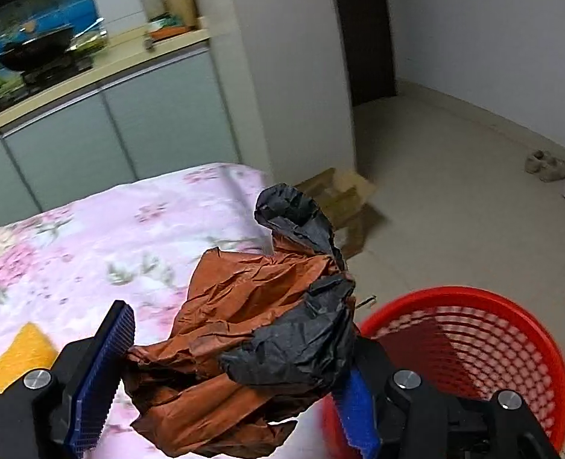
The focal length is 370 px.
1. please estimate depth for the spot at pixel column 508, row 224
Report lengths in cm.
approx. 126.1 cm
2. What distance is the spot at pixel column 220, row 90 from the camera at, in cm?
approx. 119.8 cm
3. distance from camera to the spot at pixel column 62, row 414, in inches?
approx. 2.3 in
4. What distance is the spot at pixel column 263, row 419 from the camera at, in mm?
approx. 93 mm
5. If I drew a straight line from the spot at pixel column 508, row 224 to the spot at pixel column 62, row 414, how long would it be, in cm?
approx. 152.3 cm
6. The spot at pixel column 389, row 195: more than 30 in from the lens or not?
yes
